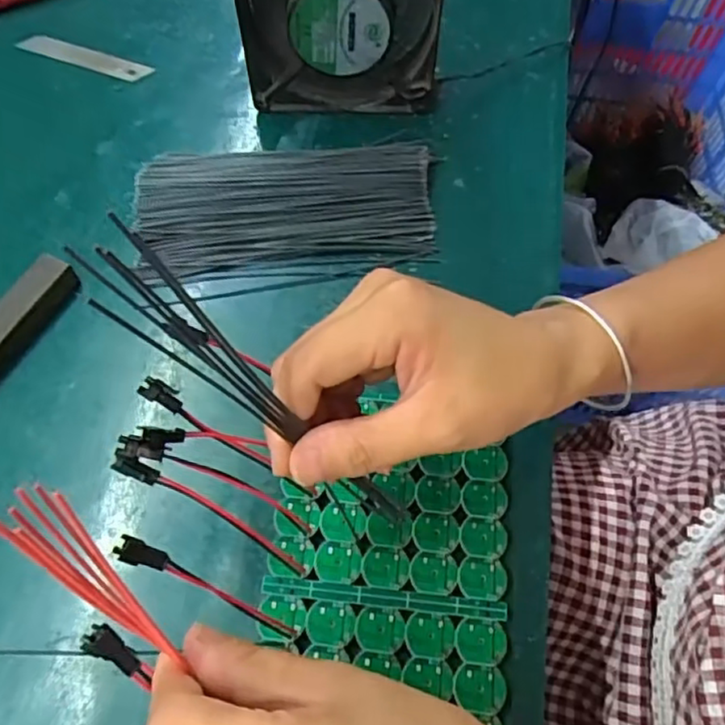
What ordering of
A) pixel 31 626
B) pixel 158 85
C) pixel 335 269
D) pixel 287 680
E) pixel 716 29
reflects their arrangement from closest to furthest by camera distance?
1. pixel 287 680
2. pixel 31 626
3. pixel 335 269
4. pixel 158 85
5. pixel 716 29

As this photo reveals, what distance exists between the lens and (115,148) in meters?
0.424

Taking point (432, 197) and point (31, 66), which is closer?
point (432, 197)

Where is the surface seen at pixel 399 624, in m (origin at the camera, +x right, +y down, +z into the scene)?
(0.016, 0.116, 0.287)

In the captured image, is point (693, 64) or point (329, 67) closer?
point (329, 67)

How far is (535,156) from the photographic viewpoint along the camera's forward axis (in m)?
0.431

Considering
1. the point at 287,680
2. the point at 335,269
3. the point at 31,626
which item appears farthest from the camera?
the point at 335,269

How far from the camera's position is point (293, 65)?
0.418 metres

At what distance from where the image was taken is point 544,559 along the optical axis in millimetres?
307

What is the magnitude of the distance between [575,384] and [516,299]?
0.136m

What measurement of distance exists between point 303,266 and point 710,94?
112.7cm

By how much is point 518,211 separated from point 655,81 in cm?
102.3

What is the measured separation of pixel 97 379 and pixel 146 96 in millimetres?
214

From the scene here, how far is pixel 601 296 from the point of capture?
309 mm

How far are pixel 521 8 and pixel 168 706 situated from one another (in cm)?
51.3

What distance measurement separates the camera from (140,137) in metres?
0.428

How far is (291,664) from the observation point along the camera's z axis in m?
0.212

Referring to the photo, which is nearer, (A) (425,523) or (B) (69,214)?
(A) (425,523)

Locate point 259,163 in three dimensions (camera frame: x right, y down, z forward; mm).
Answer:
(-65, -125, 406)

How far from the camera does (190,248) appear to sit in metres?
0.384

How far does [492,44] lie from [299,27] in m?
0.164

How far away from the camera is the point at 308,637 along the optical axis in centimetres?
28.5

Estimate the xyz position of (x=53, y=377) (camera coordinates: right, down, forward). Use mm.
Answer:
(-166, 8, 347)
